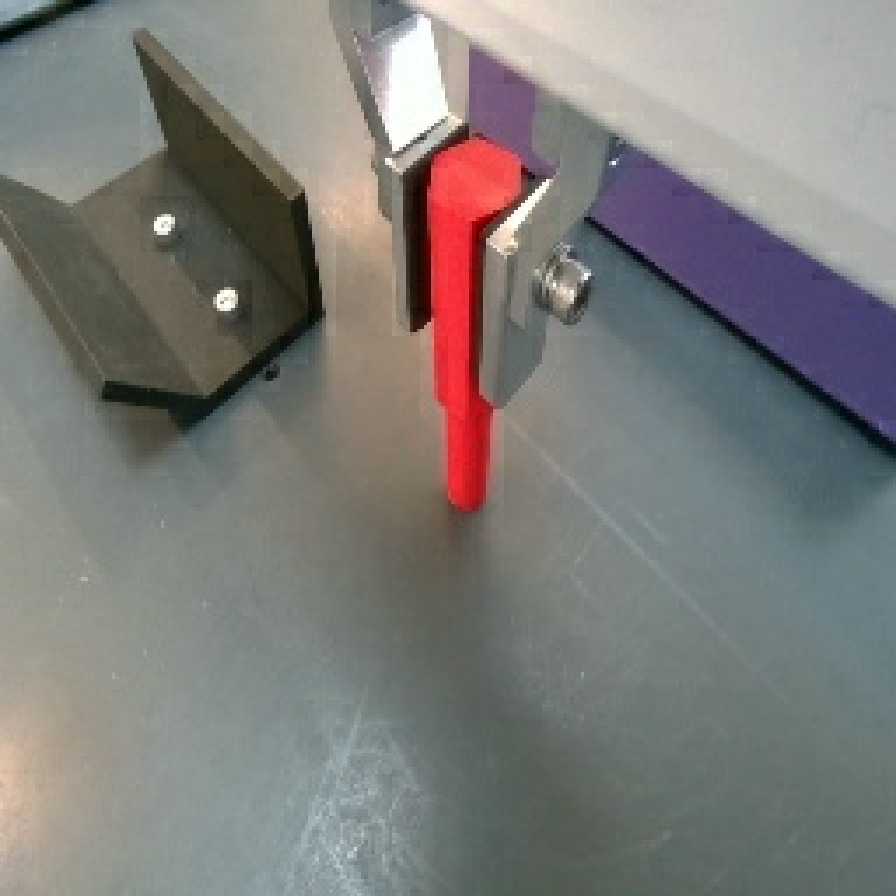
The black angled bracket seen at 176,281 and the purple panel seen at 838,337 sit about 27 cm from each other.
